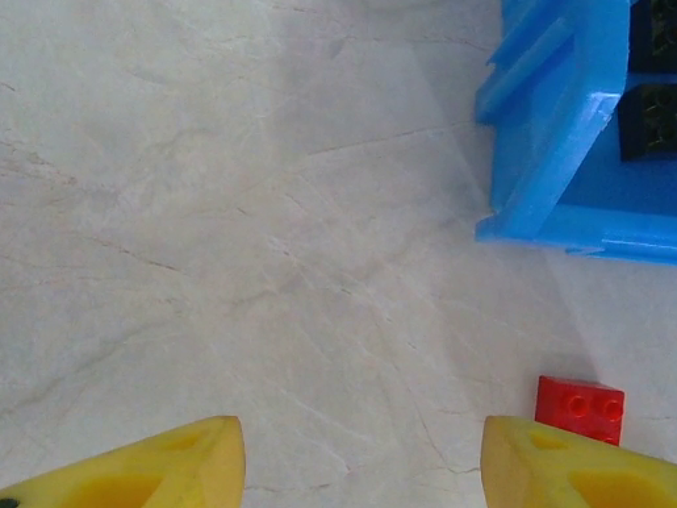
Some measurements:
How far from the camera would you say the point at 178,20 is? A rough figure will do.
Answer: 9 in
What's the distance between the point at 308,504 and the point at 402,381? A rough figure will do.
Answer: 3 in
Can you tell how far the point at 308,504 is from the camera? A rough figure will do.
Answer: 9 in
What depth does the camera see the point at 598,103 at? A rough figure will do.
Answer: 6 in
